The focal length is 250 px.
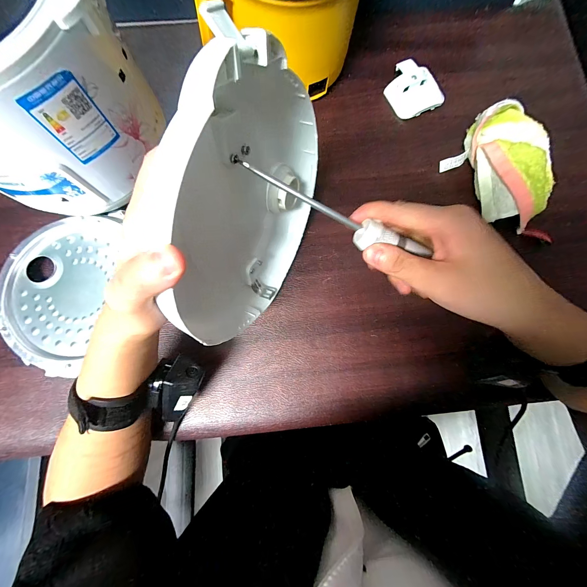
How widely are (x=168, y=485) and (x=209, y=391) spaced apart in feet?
0.717

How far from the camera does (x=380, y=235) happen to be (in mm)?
182

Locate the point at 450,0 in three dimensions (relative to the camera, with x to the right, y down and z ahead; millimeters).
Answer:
(260, -485, 416)

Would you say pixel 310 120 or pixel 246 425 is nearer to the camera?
pixel 310 120

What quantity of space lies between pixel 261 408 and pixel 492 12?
0.719 metres

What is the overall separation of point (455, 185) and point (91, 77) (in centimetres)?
42.5

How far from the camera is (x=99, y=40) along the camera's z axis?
202 millimetres

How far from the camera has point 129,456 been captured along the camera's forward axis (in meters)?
0.245

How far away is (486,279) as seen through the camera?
0.161 metres

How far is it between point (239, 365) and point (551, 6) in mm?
770

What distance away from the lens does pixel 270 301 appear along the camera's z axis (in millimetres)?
294

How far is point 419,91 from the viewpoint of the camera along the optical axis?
371mm

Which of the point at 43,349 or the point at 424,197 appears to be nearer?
the point at 43,349

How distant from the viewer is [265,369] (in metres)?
0.308

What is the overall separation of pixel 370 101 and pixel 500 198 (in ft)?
0.761

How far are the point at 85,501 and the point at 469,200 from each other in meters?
0.546

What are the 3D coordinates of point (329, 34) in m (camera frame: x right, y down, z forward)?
(0.044, -0.322, 0.313)

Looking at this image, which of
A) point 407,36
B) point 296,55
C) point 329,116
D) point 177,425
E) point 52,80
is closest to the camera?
point 52,80

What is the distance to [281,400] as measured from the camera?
0.302 m

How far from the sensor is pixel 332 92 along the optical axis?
0.378 meters

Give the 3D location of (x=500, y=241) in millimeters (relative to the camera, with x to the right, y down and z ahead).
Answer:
(135, -34, 163)

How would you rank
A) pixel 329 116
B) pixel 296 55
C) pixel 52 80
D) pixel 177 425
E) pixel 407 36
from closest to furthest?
pixel 52 80
pixel 177 425
pixel 296 55
pixel 329 116
pixel 407 36

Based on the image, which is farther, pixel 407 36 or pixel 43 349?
pixel 407 36
